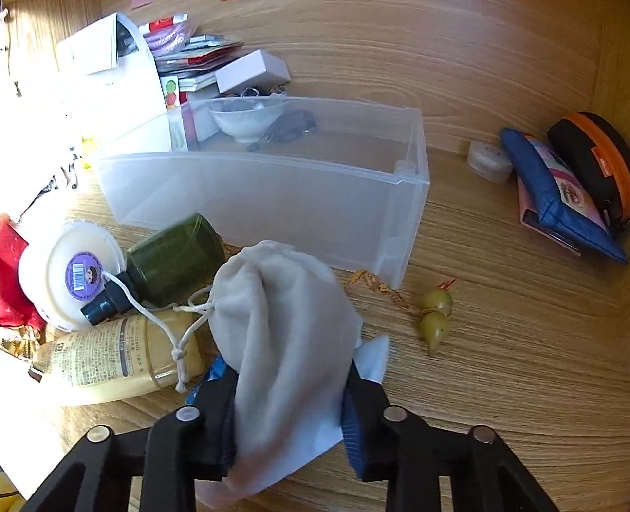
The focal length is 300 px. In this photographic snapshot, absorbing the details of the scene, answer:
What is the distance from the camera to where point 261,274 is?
0.365 feet

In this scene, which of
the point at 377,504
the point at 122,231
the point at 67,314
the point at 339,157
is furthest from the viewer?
the point at 339,157

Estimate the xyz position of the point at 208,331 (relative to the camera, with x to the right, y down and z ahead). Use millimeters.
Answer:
(-59, 41, 155)

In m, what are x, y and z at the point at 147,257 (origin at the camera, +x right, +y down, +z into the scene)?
(-0.094, 0.000, 0.150)

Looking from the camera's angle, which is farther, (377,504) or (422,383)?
(422,383)

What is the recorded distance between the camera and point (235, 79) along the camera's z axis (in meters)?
0.316

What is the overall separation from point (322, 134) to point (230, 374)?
25.6 centimetres

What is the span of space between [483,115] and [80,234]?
0.439m

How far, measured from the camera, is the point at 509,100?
0.291m

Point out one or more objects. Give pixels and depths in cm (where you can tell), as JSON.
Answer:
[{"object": "white drawstring pouch", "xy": [283, 340], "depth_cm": 9.5}, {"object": "cream bottle", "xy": [118, 354], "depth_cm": 11.2}, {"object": "dark green bottle", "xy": [166, 262], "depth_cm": 15.4}, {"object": "round white tub", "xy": [69, 272], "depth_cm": 12.5}, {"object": "clear plastic bin", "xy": [273, 189]}]

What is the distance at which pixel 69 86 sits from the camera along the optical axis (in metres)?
0.257

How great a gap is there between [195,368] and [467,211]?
26.0cm

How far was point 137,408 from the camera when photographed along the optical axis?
0.380ft

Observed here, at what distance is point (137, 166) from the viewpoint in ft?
0.579

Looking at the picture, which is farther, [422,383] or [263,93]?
[263,93]

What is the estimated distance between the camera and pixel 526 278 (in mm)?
193

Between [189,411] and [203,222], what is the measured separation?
0.126 meters

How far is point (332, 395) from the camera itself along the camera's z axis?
0.301ft
